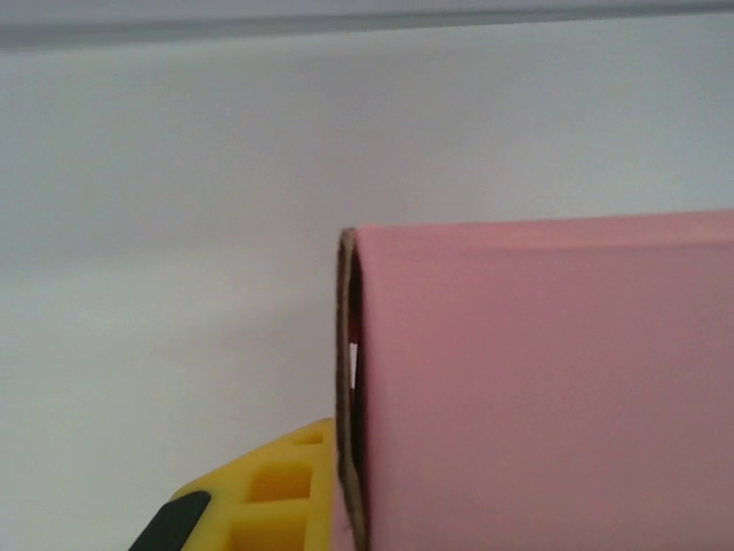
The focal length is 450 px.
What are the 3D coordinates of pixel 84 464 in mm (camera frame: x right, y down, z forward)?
(-148, 100, 237)

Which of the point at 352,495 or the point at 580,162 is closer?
the point at 352,495

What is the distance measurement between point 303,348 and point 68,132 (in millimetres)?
207

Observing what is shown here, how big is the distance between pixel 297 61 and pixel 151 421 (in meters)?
0.271

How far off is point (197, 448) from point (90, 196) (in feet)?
0.552

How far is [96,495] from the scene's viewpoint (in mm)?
234

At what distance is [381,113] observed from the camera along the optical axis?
344mm

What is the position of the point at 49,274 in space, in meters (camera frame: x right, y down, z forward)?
(-0.184, 0.000, 0.261)

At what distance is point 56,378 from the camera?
246mm

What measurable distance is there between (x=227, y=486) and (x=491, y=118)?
0.361 m

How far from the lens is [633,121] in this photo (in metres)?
0.398

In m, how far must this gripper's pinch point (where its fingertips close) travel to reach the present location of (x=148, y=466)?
0.203

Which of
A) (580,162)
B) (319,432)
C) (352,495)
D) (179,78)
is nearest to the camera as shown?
(352,495)

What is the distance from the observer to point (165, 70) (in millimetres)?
317

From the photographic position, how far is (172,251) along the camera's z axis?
0.280 meters

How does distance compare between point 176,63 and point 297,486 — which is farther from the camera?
point 176,63

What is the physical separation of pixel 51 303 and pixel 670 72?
1.789ft

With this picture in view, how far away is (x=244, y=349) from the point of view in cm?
27.2

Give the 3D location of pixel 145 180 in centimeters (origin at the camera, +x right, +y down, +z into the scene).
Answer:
(-14.1, -6.1, 29.0)

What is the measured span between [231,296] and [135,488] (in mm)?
116

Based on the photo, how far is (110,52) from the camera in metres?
0.312

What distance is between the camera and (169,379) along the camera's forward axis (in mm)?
258

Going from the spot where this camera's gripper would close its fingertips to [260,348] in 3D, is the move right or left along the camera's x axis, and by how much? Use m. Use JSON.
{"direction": "left", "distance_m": 0.064}

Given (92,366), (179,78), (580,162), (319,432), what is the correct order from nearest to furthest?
(319,432), (92,366), (179,78), (580,162)

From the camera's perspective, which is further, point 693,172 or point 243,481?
point 693,172

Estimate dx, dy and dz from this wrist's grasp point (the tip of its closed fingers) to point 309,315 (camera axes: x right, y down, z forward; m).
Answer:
(-0.036, -0.009, 0.193)

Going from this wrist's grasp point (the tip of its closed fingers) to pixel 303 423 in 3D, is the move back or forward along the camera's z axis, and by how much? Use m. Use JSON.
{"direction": "forward", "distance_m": 0.173}
